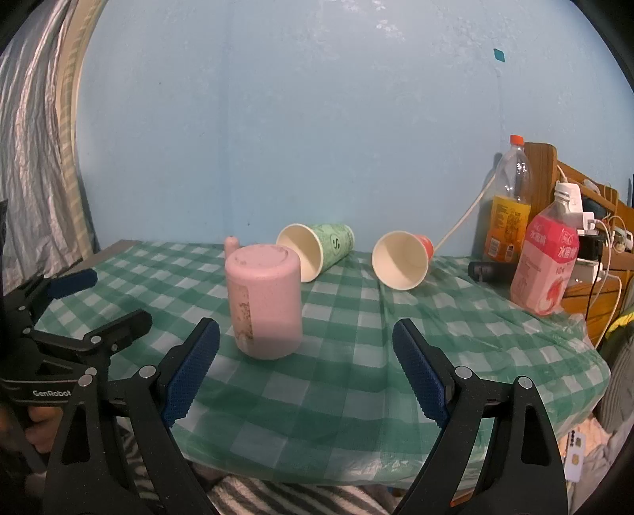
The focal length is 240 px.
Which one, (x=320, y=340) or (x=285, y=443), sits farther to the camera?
(x=320, y=340)

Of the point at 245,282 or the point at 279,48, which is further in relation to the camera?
the point at 279,48

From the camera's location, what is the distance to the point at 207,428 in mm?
141

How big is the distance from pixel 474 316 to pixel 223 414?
12.10 inches

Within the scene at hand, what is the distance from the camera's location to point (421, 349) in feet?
0.267

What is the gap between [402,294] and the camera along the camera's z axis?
0.322m

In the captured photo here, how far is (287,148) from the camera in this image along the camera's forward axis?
0.409 meters

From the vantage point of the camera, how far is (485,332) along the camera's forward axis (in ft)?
0.758

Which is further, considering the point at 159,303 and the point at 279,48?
the point at 279,48

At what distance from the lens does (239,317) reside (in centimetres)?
20.5

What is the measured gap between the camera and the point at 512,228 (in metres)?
0.319

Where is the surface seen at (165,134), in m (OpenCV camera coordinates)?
(-0.307, -0.266, 0.416)

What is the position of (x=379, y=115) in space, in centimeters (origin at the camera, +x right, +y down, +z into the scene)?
(12.6, -24.9, 36.4)

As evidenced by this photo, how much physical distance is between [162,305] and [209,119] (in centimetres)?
35.5

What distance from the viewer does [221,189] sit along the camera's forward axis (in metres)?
0.453

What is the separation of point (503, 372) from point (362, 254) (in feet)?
1.059

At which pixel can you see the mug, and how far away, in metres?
[263, 300], 0.194 metres

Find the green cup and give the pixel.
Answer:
(317, 251)

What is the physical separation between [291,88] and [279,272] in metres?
0.358
